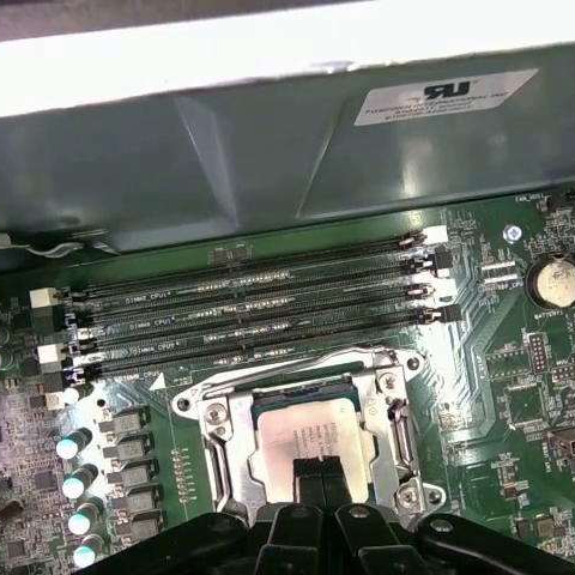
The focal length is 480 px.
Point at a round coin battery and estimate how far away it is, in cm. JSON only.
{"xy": [557, 284], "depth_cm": 19.6}
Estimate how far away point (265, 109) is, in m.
0.080
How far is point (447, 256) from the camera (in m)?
0.182
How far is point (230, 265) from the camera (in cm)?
19.1
